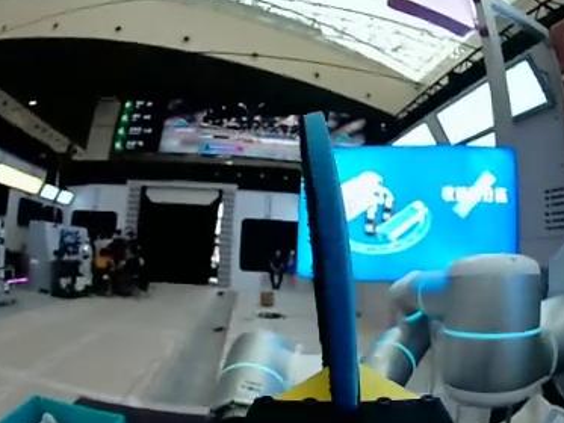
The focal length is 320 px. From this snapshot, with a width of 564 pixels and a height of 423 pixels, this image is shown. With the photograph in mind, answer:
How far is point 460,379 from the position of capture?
27.4cm

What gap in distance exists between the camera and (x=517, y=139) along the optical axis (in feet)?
7.671

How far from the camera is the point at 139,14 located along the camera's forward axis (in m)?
4.579

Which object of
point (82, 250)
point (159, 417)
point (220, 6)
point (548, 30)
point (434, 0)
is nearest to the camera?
point (159, 417)

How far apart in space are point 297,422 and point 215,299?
22.796 ft

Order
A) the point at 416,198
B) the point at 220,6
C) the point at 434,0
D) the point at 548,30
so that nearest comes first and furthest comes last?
the point at 416,198 → the point at 434,0 → the point at 548,30 → the point at 220,6

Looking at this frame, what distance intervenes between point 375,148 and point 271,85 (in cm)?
546.9

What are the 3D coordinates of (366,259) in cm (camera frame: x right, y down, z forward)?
(38.7, 21.9, 142.4)

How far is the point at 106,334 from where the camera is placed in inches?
152.08

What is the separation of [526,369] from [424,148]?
1.275 metres

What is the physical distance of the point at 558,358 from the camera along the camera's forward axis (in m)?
0.254

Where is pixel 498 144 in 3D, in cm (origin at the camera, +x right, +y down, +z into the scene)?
(129.5, -45.4, 161.2)

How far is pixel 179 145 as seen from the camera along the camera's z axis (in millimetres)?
6820

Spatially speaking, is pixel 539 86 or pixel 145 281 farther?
pixel 145 281

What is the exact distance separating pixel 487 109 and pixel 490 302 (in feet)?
10.573

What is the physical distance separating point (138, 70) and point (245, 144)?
298.5 cm

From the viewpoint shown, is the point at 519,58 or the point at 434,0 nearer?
the point at 434,0

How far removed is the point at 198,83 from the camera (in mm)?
6488

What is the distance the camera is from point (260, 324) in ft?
16.932

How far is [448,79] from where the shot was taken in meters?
4.544

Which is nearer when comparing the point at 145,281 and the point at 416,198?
the point at 416,198

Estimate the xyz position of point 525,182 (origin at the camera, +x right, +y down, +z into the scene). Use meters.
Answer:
(2.146, -0.326, 2.260)

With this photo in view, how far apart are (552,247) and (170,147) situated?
7.011 metres
